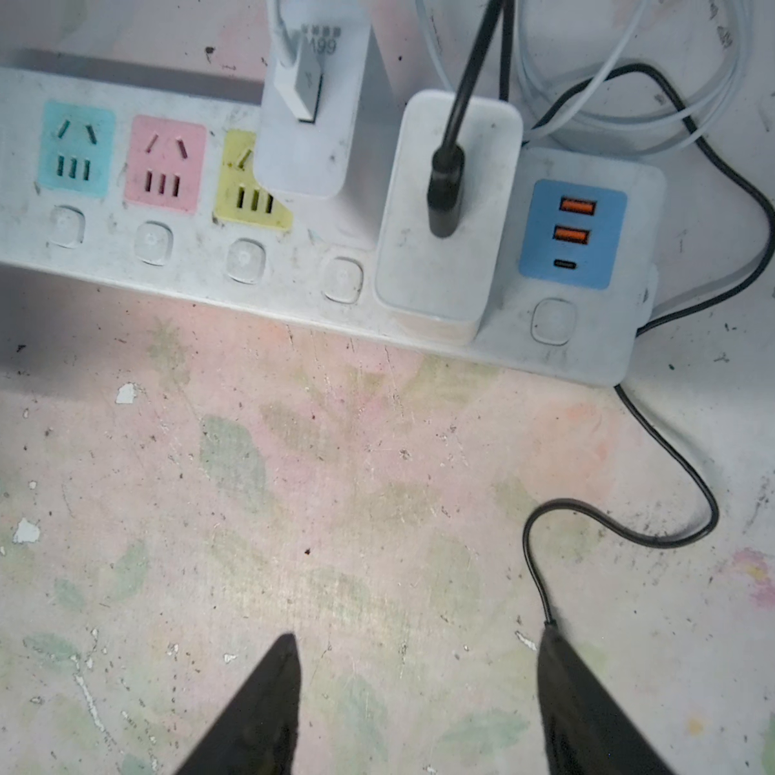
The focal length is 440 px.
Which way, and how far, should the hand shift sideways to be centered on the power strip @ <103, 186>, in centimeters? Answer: Left by 13.4 centimeters
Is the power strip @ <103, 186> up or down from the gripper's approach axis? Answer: Up
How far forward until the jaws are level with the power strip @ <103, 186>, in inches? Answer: Approximately 5.7 inches
